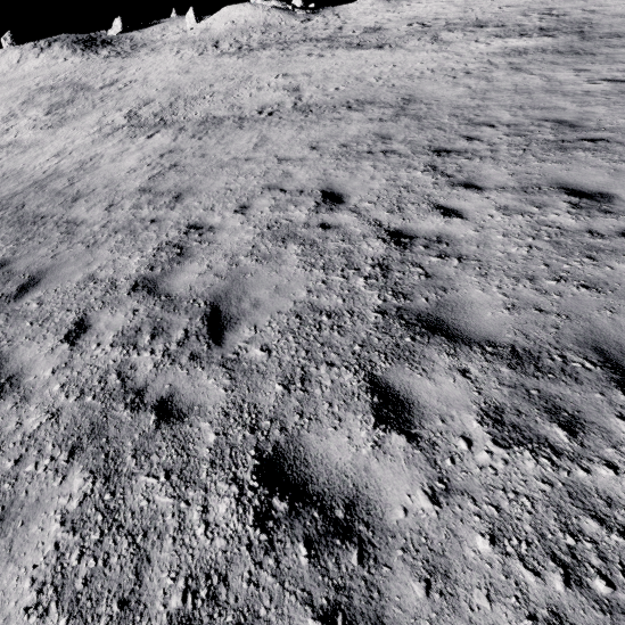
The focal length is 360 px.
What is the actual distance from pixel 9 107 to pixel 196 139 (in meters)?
34.1

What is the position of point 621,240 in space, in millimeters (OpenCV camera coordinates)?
(3782, -892, 4667)

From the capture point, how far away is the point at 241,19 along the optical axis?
4241cm

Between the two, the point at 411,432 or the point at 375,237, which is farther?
the point at 375,237

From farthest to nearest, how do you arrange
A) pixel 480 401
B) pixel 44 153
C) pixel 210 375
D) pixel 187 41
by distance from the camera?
pixel 187 41, pixel 44 153, pixel 210 375, pixel 480 401

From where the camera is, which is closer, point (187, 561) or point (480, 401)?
point (187, 561)

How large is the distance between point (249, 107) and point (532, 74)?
1153cm

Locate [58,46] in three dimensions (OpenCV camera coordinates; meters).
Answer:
(-40.51, -42.48, 54.54)

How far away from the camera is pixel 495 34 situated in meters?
19.1

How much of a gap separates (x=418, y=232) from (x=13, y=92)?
54925mm

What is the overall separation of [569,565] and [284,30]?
47.0 m

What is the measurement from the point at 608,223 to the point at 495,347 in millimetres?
3103

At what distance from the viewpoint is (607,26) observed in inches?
660

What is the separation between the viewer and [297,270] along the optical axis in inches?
204

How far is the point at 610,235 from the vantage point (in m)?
4.80

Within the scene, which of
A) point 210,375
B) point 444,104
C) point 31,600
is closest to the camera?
point 31,600

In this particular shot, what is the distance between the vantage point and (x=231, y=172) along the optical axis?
32.4ft

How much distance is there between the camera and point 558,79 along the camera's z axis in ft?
39.4

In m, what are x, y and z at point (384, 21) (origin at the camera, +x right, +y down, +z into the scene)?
(5.85, -24.06, 29.58)

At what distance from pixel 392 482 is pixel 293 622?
995 millimetres

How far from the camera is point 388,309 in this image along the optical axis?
417 cm

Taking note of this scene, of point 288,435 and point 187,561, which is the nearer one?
point 187,561

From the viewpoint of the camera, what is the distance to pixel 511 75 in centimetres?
1335
